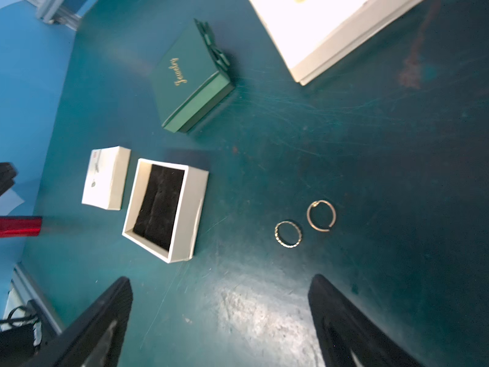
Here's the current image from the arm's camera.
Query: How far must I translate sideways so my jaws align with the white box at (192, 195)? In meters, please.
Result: Left 0.028 m.
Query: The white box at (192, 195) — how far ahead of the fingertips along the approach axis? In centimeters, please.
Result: 11.2 cm.
